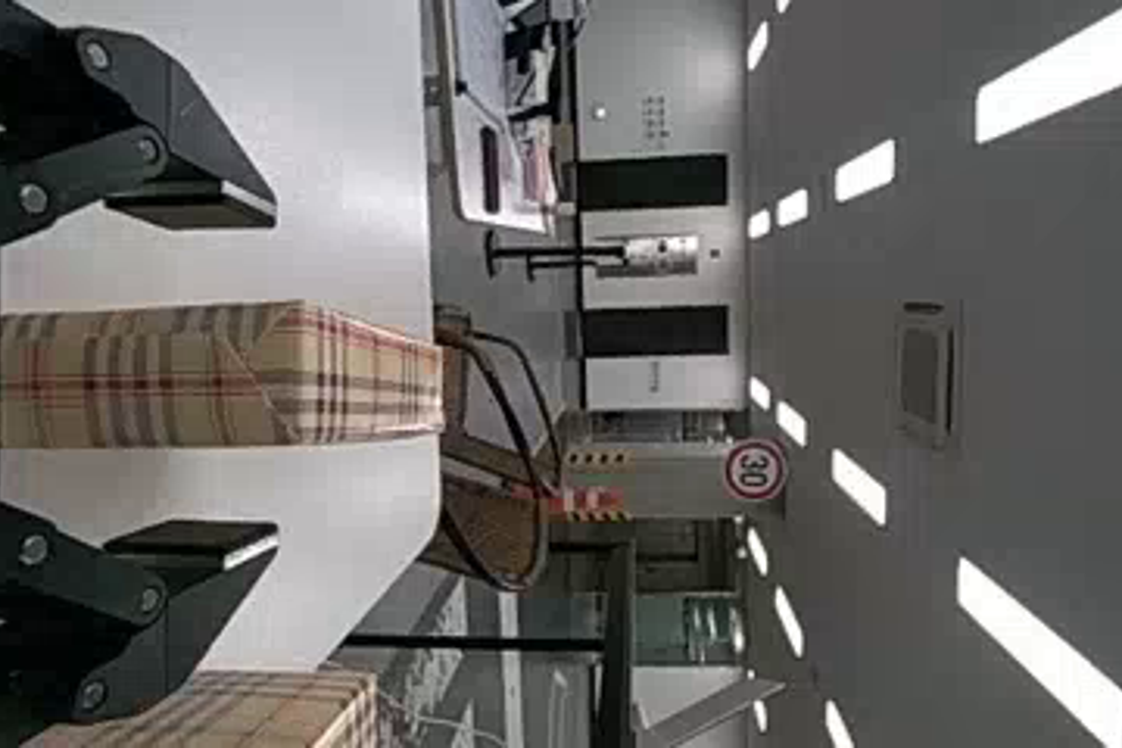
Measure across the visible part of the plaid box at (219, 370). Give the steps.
Real size ≈ 3.0 cm
Edge pixels: (219, 303), (219, 447)
Apparent size = 447 - 303 = 144 px
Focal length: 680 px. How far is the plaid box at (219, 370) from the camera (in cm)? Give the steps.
Depth = focal length * real size / apparent size = 680 * 3.0 / 144 = 14.2 cm
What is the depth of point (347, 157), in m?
0.447
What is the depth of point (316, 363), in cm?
14.1
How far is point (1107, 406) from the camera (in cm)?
250.1
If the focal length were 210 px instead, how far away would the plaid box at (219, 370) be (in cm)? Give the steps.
Depth = focal length * real size / apparent size = 210 * 3.0 / 144 = 4.4 cm
